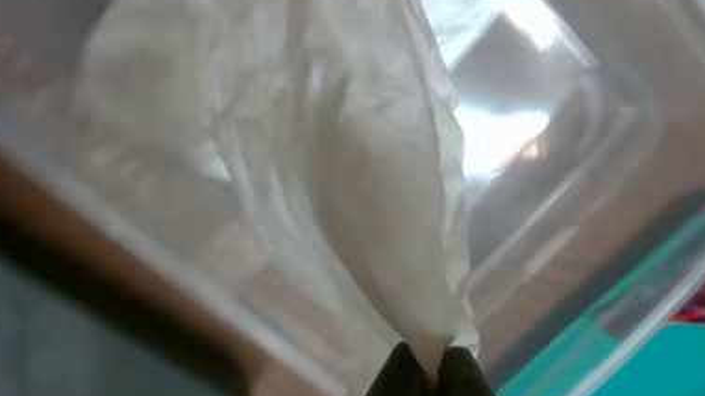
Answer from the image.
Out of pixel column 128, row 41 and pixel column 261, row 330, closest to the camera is pixel column 128, row 41.
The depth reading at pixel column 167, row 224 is 294 millimeters.
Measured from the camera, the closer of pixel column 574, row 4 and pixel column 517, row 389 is pixel column 574, row 4.
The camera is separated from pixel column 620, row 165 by 305 millimeters.
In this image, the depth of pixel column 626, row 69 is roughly 289 millimeters.
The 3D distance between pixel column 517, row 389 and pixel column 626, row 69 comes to 183 millimeters.
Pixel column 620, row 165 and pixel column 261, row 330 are 205 millimeters apart.
